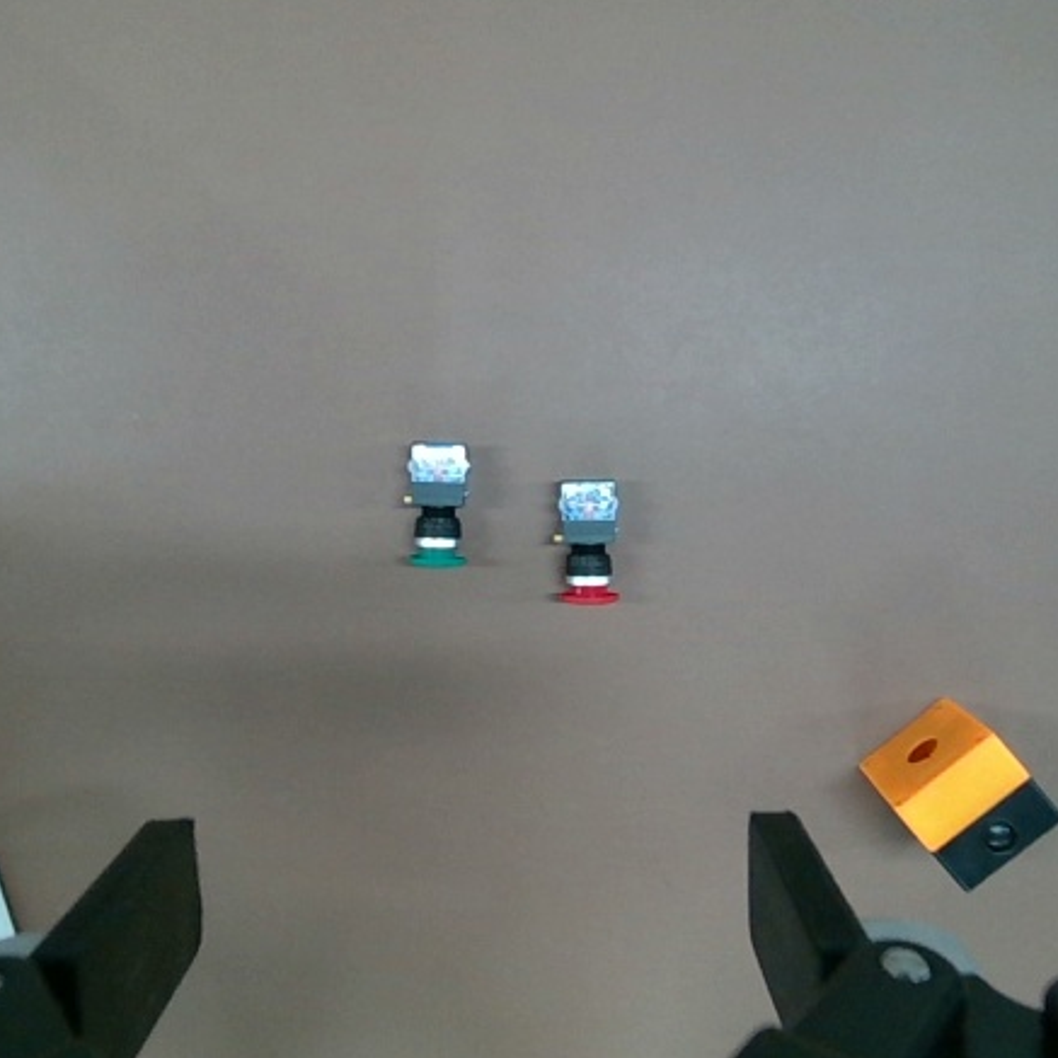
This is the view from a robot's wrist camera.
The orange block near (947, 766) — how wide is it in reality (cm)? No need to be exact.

7 cm

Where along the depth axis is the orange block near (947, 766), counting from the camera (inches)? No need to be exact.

21 in

